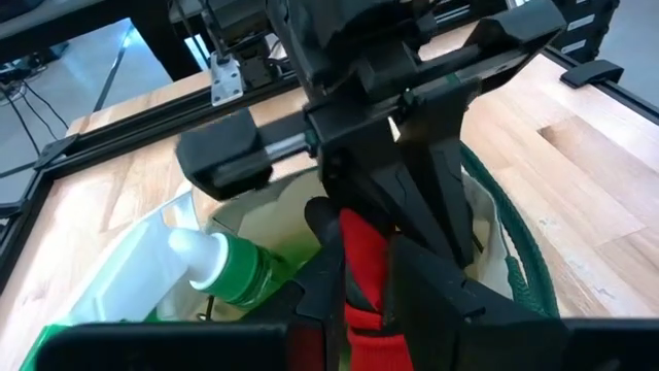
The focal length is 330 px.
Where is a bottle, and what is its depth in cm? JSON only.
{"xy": [239, 272], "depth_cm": 15.4}
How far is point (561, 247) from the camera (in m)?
0.267
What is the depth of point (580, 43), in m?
0.591
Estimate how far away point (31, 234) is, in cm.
44.6
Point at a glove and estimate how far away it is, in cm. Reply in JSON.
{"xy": [376, 339], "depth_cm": 13.8}
